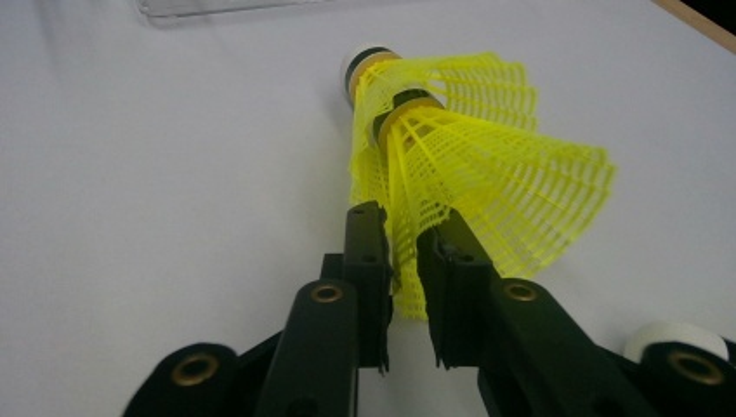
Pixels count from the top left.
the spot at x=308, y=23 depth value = 20 cm
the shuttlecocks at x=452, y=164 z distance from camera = 9 cm
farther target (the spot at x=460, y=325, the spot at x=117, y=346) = The spot at x=117, y=346
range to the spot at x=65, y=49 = 16 cm
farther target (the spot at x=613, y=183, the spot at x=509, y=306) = The spot at x=613, y=183
